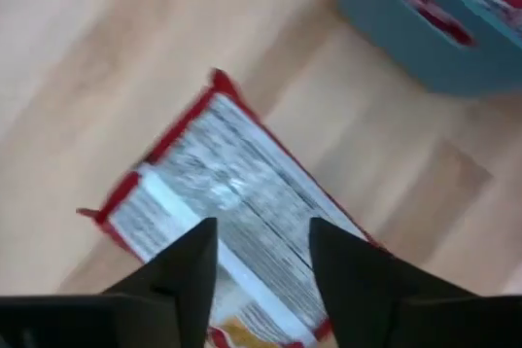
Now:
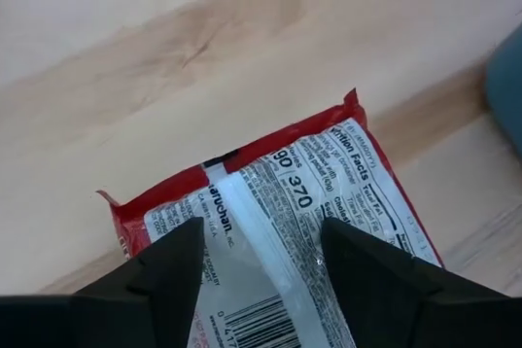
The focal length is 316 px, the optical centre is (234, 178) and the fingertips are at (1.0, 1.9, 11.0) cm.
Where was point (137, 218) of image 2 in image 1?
[106, 221]
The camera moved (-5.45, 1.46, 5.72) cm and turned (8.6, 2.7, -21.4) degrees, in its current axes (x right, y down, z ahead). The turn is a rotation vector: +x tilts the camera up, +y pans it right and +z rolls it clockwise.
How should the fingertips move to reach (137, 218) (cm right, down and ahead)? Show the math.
Match in image 1: (106, 221)
Lens distortion: small
Corrected for the turn = (106, 221) rotated by (-8.6, -2.7, 21.4) degrees = (70, 216)
Parallax in x = 70 - 137 = -67 px
Pixels from centre = 70 - 234 = -164 px
Depth = (focal length * move right - pixels from centre * move ahead) / parallax = (316 * (-5.45) - (-164) * 5.72) / (-67) = (-1722.2 - (-938.08)) / (-67) = -784.12 / (-67) = 11.7 cm
Right of the camera = (x - centre x) * depth / focal length = (137 - 234) * 11.7 / 316 = -3.6 cm
Down from the camera = (y - centre y) * depth / focal length = (218 - 178) * 11.7 / 316 = 1.5 cm
From the fingertips = (right, down, depth) - fingertips = (-3.6, 1.5, 11.7) - (1.0, 1.9, 11.0) = (-4.6, -0.4, 0.7) cm
Between the fingers? maybe
